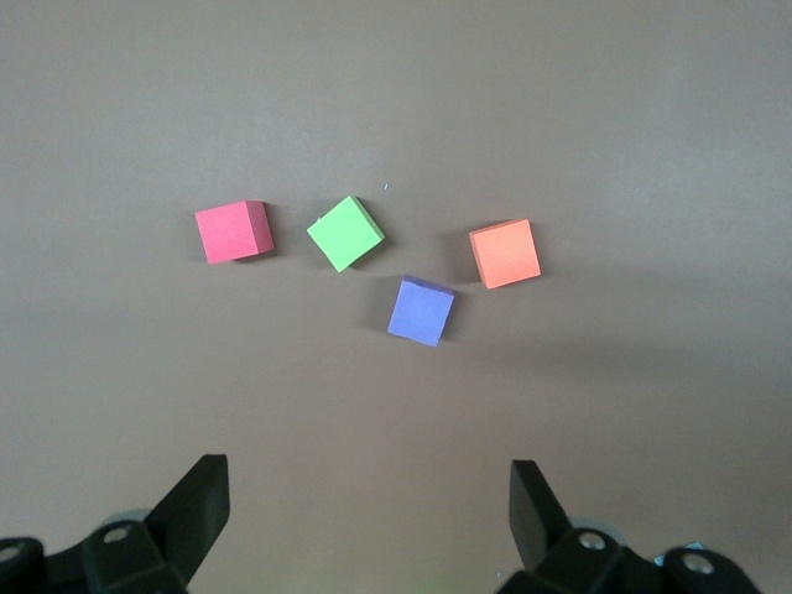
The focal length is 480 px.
For my lab report, what is the width of the purple block near (422,309) (cm)? Tell me briefly. I'd estimate 5.8 cm.
How much jaw opening does the pink block near (235,229) require (cm)? Tell me briefly. Close to 7.4 cm.
Can the hand, opened 3 cm, get around the orange block near (504,250)? Write 1 for yes and 0 for no. 0
How broad is the green block near (344,234) (cm)? Tell me briefly. Somewhere near 6.4 cm.
